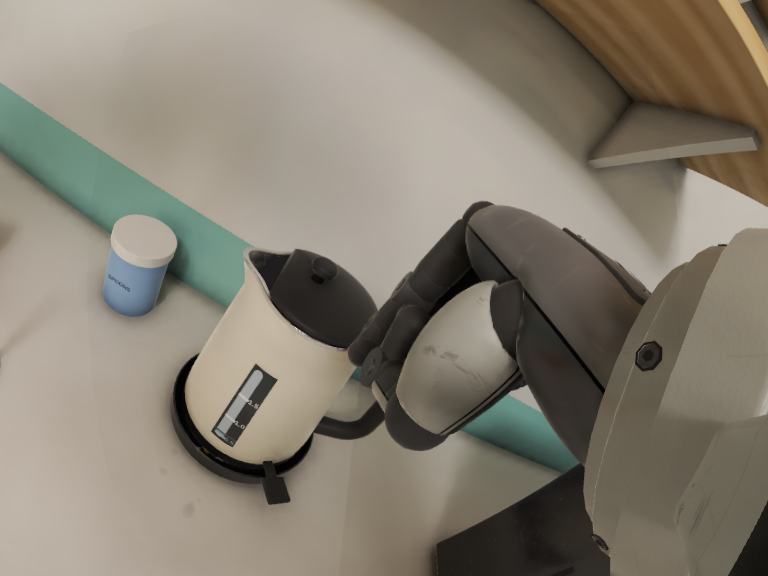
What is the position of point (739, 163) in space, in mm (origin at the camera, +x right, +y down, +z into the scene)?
(365, -128, 250)

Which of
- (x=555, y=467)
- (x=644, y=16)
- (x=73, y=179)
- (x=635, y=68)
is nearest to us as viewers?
(x=644, y=16)

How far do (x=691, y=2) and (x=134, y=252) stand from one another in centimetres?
55.5

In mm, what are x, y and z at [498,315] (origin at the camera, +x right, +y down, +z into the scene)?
(24, 6, 75)

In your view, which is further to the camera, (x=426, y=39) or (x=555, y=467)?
(x=555, y=467)

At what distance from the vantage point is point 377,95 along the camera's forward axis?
388 millimetres

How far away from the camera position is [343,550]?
0.36 metres

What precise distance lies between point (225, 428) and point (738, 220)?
0.79 meters

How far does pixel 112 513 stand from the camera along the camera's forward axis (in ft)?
0.79

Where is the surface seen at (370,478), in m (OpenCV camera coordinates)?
(-0.018, 0.257, 0.465)

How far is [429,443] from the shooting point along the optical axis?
9.1 centimetres

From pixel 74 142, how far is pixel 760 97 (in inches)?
30.95

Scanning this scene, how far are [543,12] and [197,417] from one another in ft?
1.91

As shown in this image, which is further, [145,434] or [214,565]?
[145,434]

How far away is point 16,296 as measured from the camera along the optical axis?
302mm

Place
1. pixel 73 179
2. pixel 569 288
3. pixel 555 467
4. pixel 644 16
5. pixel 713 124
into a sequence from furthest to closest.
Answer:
1. pixel 555 467
2. pixel 73 179
3. pixel 713 124
4. pixel 644 16
5. pixel 569 288

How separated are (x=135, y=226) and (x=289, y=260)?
232 mm

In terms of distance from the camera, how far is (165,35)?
0.34 meters

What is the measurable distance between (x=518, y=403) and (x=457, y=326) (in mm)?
623

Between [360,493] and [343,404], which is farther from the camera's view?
[343,404]

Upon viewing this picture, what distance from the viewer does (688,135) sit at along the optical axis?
0.26 meters

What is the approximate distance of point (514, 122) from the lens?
0.40m

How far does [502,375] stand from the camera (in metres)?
0.07
